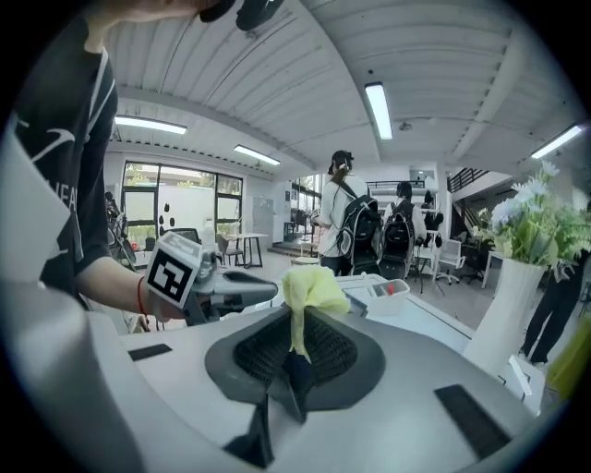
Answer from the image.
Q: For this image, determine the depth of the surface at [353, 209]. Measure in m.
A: 0.84
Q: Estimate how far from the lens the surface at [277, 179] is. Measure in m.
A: 4.71
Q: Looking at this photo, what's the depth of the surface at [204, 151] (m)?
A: 2.83
